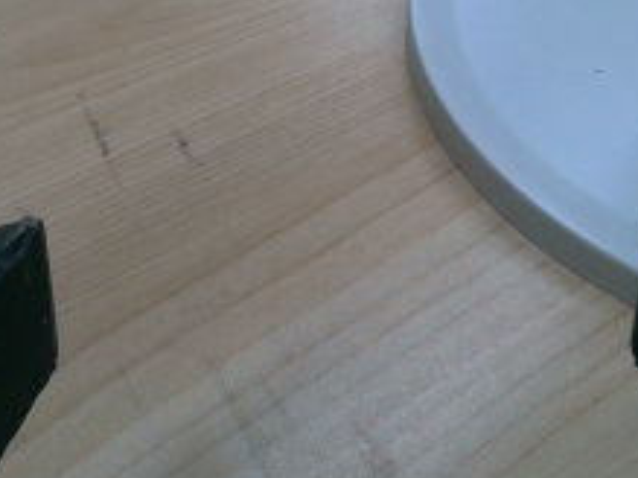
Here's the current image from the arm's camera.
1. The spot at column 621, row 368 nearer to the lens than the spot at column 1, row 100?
Yep.
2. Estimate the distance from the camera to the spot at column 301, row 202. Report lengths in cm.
16.5 cm.
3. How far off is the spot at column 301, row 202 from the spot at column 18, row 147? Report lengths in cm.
8.7 cm.
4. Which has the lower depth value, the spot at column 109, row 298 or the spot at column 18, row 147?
The spot at column 109, row 298.
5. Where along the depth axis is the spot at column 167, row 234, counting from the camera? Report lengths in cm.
16.1 cm.
